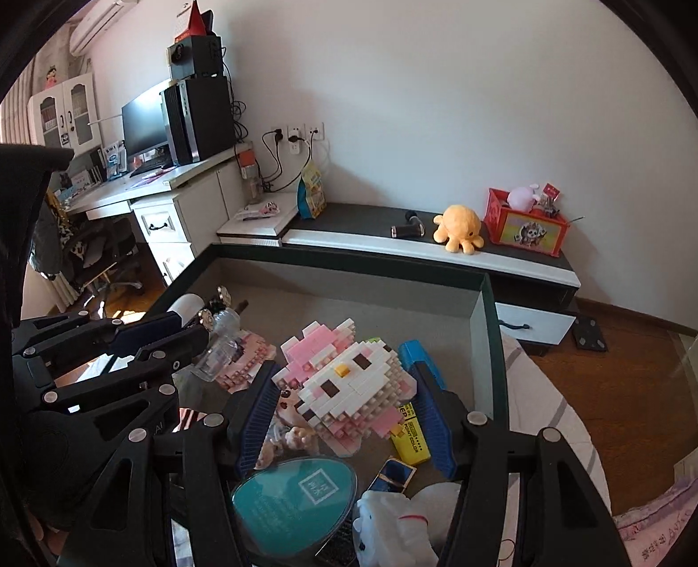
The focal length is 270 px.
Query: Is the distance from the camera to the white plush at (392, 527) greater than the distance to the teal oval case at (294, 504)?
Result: no
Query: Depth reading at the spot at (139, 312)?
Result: 128.6 cm
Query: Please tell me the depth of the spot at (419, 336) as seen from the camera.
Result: 23.0 cm
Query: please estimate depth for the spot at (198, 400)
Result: 17.1 cm
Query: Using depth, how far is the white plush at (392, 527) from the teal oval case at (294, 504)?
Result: 5.2 cm
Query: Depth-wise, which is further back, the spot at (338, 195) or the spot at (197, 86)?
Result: the spot at (338, 195)
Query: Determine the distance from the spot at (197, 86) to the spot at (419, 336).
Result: 116.4 cm
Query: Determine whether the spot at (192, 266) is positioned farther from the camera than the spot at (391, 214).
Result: no
